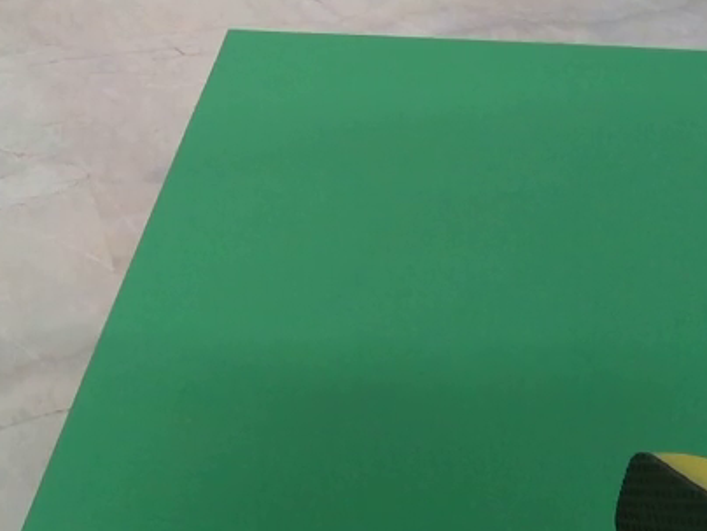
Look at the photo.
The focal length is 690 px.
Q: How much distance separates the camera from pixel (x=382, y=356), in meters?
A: 0.174 meters
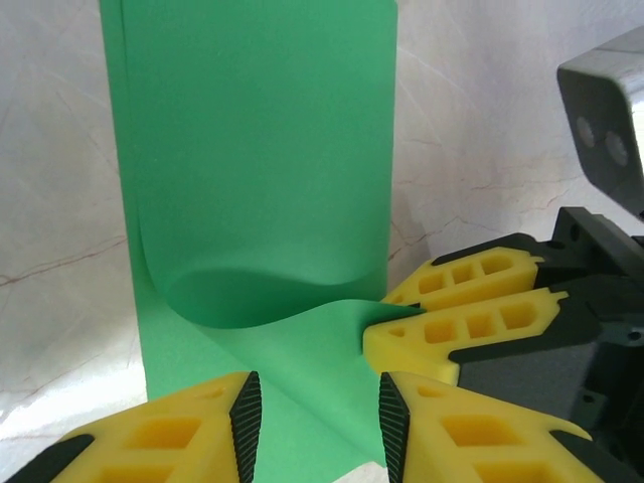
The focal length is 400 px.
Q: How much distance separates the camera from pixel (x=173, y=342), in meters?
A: 0.117 meters
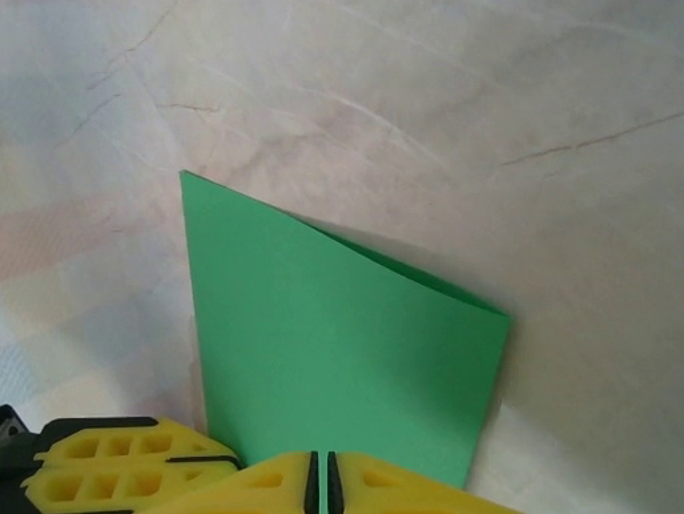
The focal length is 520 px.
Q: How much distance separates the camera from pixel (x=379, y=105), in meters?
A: 0.090 meters
